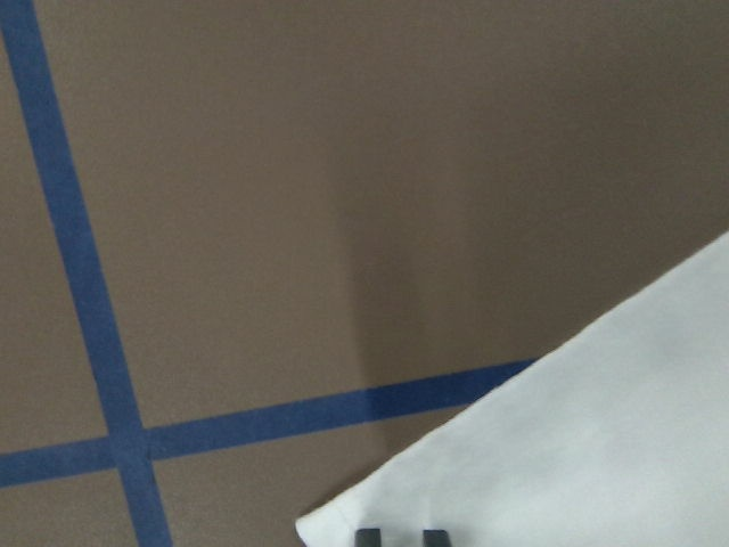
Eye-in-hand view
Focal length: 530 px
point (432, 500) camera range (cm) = 16
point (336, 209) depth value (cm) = 15
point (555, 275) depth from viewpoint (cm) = 15
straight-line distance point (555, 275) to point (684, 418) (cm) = 6
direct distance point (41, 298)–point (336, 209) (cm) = 9
